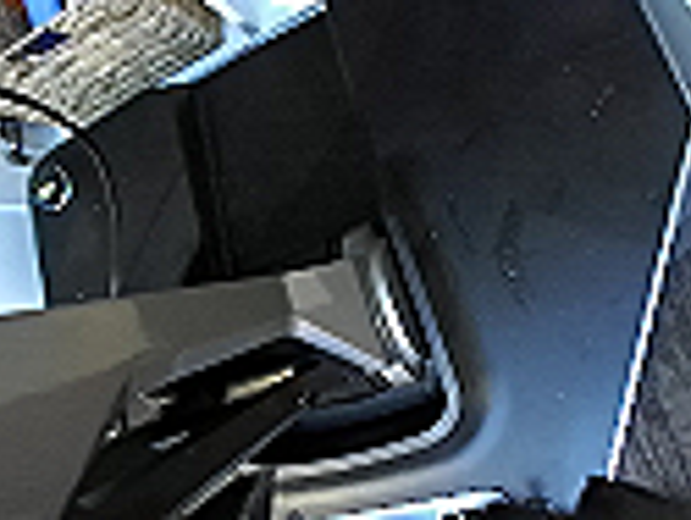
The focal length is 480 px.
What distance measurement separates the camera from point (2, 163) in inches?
26.39

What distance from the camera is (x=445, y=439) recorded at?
0.381m

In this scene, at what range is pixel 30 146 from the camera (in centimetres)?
71.5

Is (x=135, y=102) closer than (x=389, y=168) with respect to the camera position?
No

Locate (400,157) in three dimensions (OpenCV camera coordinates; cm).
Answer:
(4.8, -8.9, 42.0)

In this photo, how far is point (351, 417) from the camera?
1.466 feet

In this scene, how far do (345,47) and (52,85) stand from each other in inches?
17.14

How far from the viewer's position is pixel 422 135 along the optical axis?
1.362 ft

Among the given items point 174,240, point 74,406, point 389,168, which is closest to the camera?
point 74,406

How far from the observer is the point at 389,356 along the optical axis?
319mm

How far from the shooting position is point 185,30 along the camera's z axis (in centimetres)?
62.7

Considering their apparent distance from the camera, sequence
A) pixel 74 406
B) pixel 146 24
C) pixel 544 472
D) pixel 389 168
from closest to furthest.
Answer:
pixel 74 406
pixel 544 472
pixel 389 168
pixel 146 24

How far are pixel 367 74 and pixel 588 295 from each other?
0.872 feet

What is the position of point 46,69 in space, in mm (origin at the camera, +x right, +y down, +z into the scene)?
(-377, -241, 609)

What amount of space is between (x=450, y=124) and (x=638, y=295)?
0.196m

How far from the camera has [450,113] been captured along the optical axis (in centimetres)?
40.8

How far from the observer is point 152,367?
0.154 meters

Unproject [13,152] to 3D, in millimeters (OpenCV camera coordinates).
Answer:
(-470, -153, 682)

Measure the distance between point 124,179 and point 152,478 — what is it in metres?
0.454

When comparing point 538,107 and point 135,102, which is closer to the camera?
point 538,107

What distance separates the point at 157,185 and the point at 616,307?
1.465 ft

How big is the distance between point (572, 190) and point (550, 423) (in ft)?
0.580

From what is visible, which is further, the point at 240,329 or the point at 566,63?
the point at 566,63
